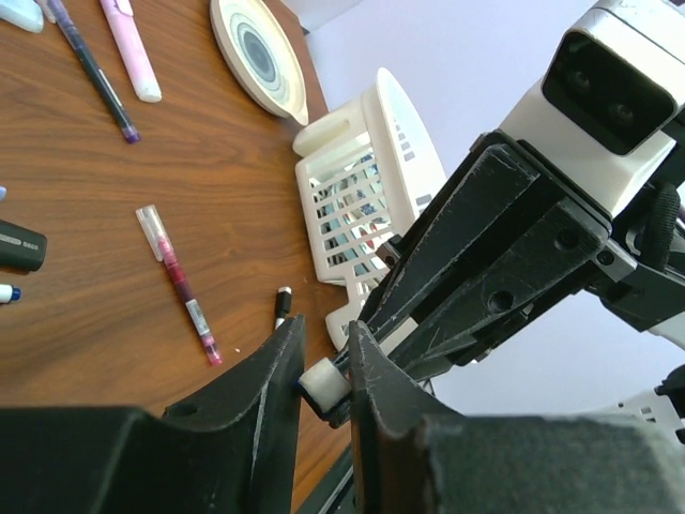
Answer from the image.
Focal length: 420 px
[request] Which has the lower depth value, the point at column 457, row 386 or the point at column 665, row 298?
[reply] point at column 665, row 298
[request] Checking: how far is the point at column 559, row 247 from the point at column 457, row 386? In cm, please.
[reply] 72.4
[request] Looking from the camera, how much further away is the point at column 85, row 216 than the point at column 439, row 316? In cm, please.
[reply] 12.3
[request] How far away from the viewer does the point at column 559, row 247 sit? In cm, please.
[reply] 15.2
